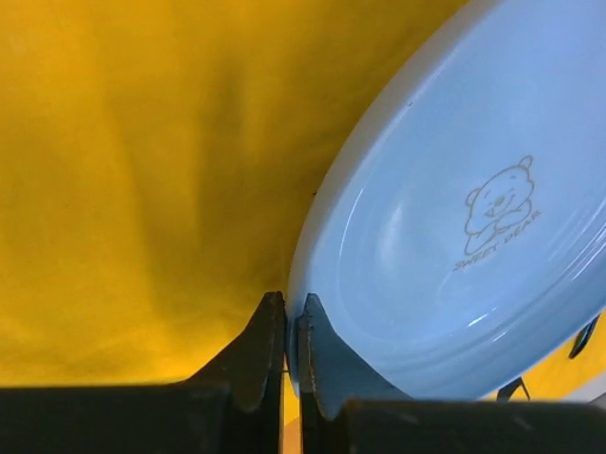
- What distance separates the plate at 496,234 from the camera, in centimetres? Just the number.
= 19
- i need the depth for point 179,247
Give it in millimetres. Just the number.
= 131
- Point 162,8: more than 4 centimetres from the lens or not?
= Yes.
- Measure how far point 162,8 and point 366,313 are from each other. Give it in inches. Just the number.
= 5
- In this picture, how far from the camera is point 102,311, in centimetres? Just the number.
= 13
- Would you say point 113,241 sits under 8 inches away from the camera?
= Yes.
